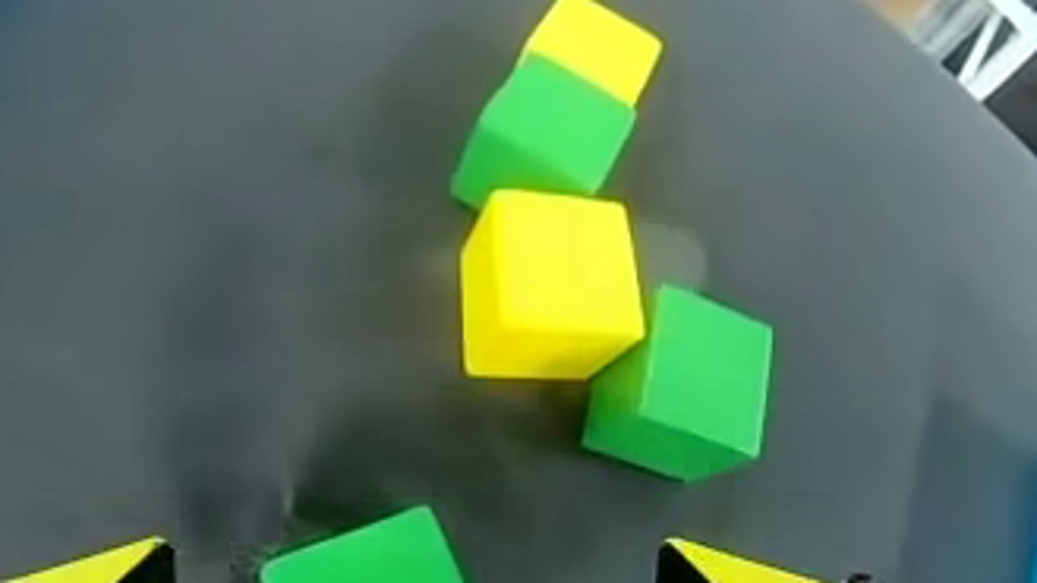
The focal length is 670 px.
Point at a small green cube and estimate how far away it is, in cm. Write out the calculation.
Pixel: (550, 133)
Endpoints: (479, 118), (603, 180)
Size in the image = sqrt((603 - 479)**2 + (180 - 118)**2) = 139 px
Physical size ~ 2.9 cm
Depth = focal length * physical size / size in the image = 670 * 2.9 / 139 = 14.0 cm
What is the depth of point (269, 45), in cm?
16.8
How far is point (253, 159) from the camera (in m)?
0.15
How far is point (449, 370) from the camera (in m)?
0.14
